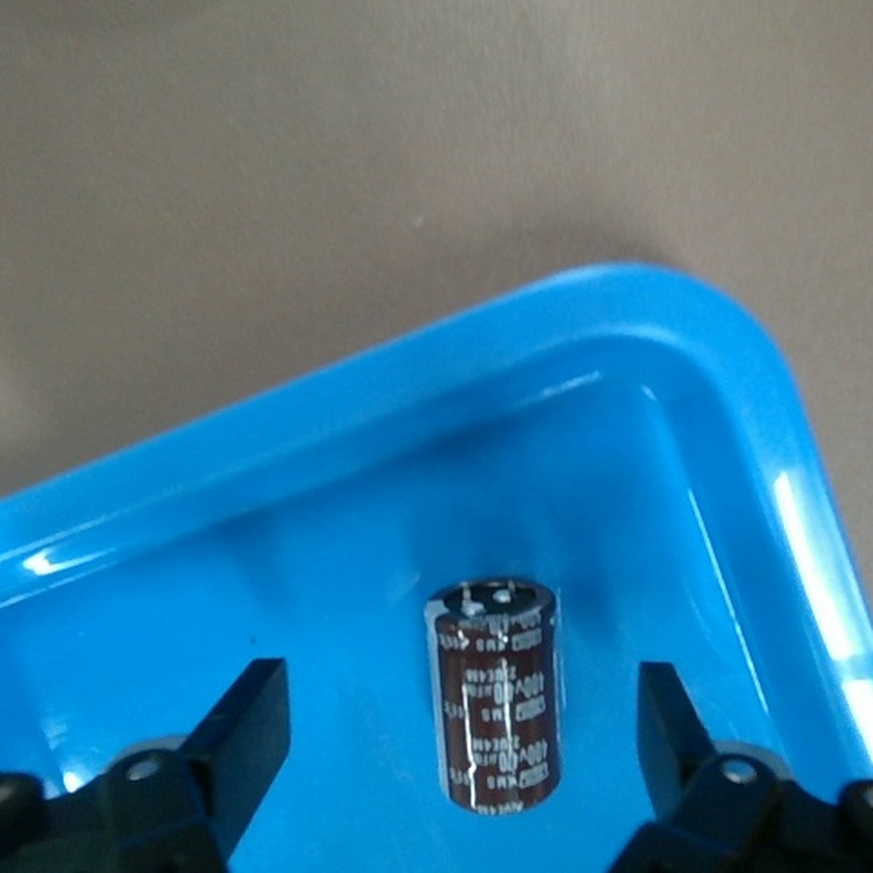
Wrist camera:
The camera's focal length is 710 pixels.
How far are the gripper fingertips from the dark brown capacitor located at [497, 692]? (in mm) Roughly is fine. 17
